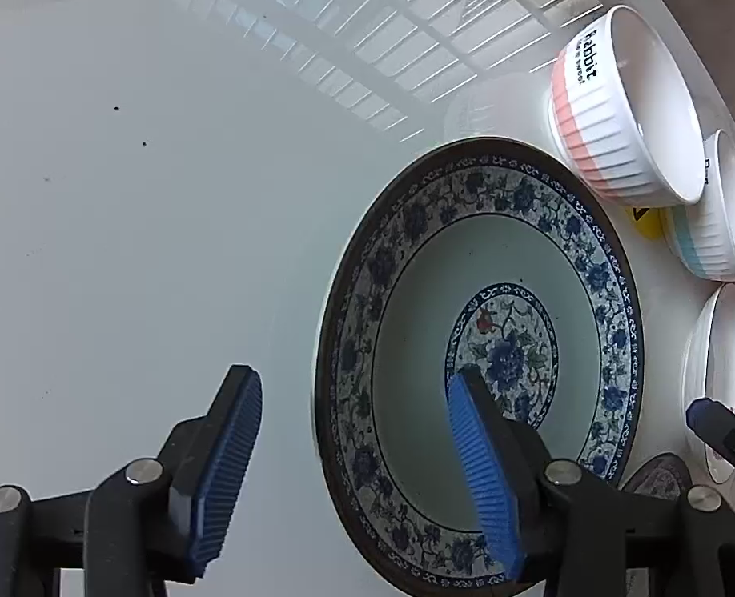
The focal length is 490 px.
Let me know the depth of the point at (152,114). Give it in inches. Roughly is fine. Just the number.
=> 5
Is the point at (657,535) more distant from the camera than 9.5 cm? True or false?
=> false
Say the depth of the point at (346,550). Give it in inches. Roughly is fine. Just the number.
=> 7
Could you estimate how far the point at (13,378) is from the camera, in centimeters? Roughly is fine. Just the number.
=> 11
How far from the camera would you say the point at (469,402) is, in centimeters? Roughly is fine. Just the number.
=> 11
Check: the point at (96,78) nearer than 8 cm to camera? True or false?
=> false
